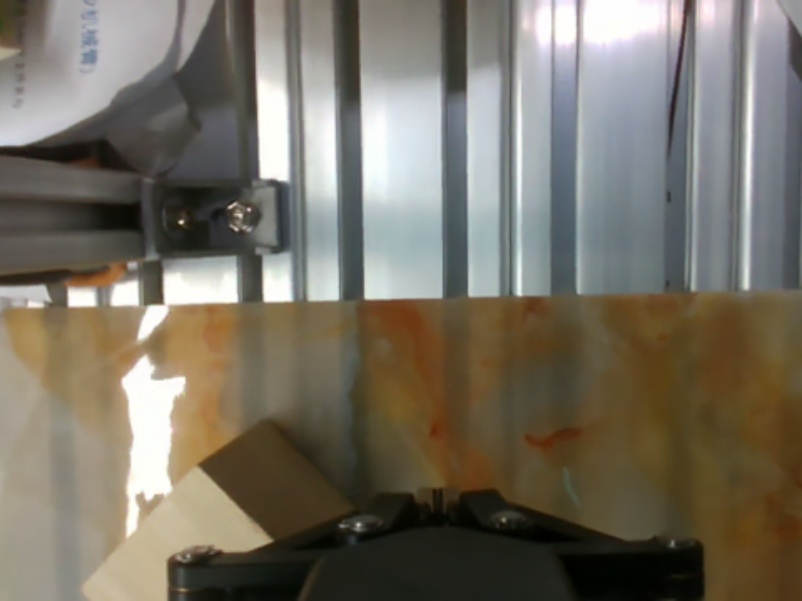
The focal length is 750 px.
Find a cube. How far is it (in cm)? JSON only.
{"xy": [228, 511], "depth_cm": 23.3}
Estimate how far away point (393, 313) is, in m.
0.28
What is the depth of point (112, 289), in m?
0.30
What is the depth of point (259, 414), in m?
0.29
